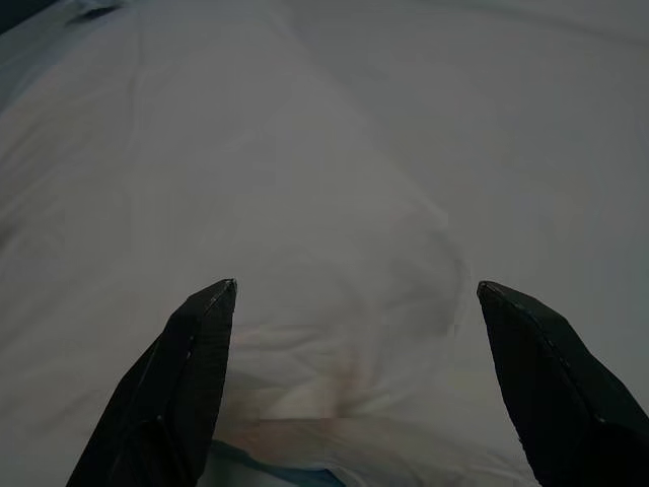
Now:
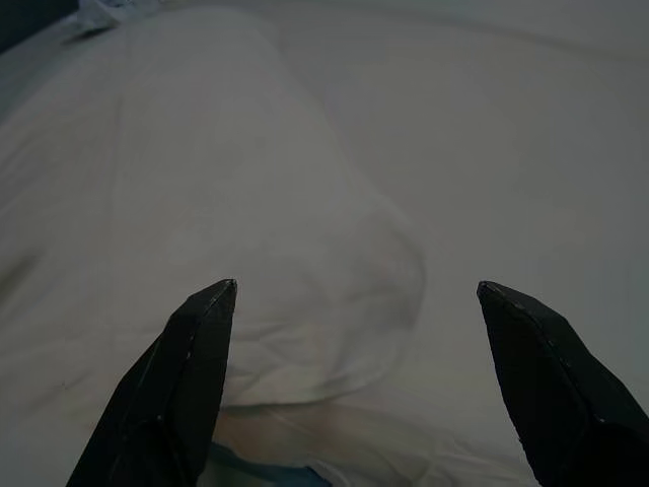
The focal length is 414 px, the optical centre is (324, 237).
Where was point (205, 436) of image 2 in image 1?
on the gripper
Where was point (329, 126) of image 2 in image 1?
[354, 116]
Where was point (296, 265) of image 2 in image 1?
[327, 268]
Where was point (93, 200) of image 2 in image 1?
[106, 194]
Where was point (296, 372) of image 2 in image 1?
[327, 385]
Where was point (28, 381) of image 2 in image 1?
[40, 396]
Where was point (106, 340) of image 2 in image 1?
[124, 350]
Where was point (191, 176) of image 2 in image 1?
[210, 168]
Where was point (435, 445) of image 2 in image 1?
[466, 458]
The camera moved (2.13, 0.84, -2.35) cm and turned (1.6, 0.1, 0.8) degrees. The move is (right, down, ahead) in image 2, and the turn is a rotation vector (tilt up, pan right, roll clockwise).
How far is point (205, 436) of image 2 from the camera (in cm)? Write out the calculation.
Match in image 1: it moves with the camera, so can't triangulate
Estimated depth ≈ 8.2 cm
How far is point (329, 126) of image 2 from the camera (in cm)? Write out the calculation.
Match in image 1: (354, 116)
Lens distortion: small
Without the rotation = (354, 116) rotated by (-1.6, -0.1, -0.8) degrees = (351, 128)
Disparity in x = 351 − 329 = 22 px
Pixels from centre = 351 − 324 = 27 px
Depth = (focal length × move right − pixels from centre × move ahead) ÷ disparity = (414 × 2.13 − 27 × (-2.35)) ÷ 22 = (881.82 − (-63.45)) ÷ 22 = 945.27 ÷ 22 = 43.0 cm
